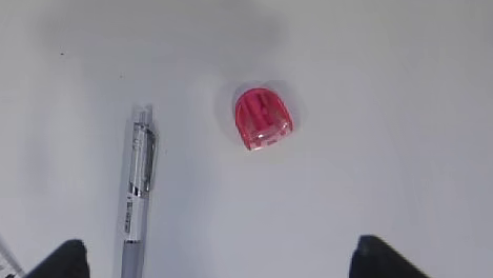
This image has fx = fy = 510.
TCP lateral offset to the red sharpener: right by 0.038 m
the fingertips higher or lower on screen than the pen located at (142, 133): lower
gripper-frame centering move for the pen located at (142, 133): left by 0.048 m, down by 0.072 m
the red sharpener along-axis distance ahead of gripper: 0.231 m
